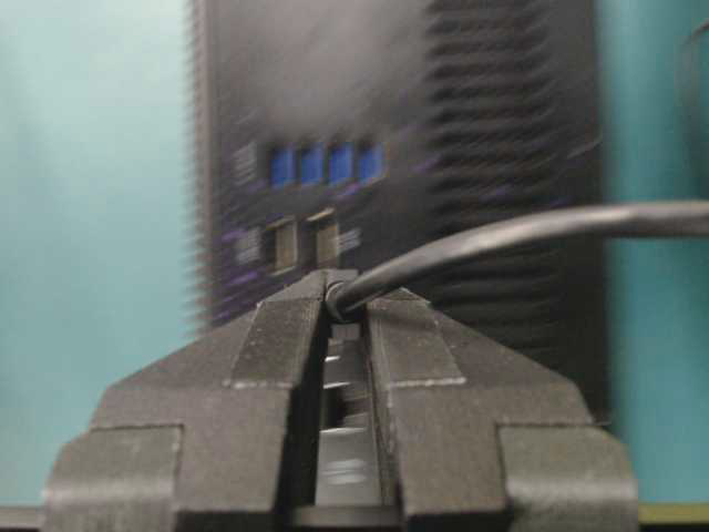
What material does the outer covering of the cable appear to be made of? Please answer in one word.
Rubber
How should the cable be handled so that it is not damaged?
Hold it gently but securely, and avoid bending it sharply or crushing it.
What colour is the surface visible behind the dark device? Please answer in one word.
Turquoise
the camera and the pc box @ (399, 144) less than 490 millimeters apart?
yes
